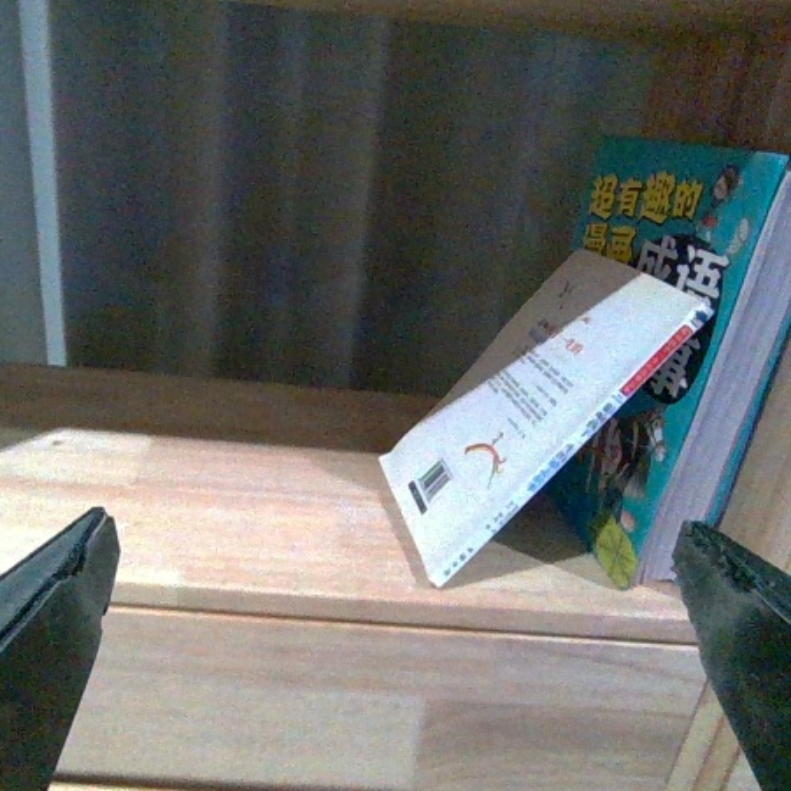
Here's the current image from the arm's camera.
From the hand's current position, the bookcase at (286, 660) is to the left.
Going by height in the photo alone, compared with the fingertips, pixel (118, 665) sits lower.
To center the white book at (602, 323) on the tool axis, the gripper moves 6 in to the right and 4 in down.
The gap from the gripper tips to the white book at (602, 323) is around 13 in.
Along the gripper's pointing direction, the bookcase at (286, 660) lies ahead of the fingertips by 7 in.
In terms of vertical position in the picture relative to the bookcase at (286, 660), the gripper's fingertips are further up.
